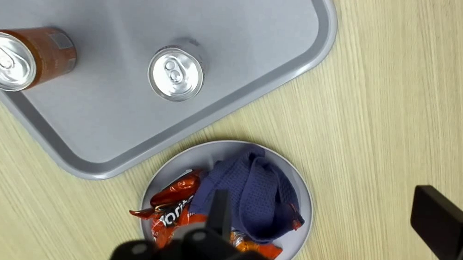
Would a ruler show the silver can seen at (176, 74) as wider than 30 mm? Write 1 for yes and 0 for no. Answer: 1
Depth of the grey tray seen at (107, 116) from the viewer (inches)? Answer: 17.8
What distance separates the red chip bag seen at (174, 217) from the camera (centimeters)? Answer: 44.5
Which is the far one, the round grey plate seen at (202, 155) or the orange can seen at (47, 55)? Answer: round grey plate
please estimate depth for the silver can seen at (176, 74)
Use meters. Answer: 0.339
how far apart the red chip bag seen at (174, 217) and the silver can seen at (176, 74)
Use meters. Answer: 0.195
